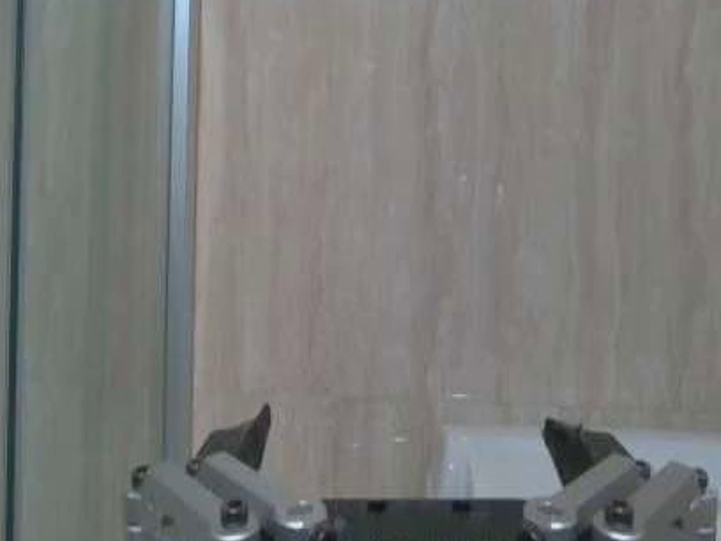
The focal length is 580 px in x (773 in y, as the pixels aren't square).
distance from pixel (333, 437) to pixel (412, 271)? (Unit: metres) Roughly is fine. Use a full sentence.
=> As the crow flies, pixel (333, 437) to pixel (412, 271) is 0.21 metres.
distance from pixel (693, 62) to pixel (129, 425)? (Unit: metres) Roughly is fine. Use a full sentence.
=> As the crow flies, pixel (693, 62) to pixel (129, 425) is 0.91 metres.
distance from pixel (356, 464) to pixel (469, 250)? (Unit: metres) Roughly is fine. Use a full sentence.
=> As the crow flies, pixel (356, 464) to pixel (469, 250) is 0.28 metres.
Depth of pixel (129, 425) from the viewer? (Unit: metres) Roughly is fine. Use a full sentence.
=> In camera coordinates, pixel (129, 425) has a depth of 0.79 metres.
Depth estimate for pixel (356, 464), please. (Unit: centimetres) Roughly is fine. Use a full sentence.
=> The z-distance from the camera to pixel (356, 464) is 83 centimetres.
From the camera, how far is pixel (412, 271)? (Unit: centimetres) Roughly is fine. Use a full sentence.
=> From the viewpoint of this photo, pixel (412, 271) is 84 centimetres away.
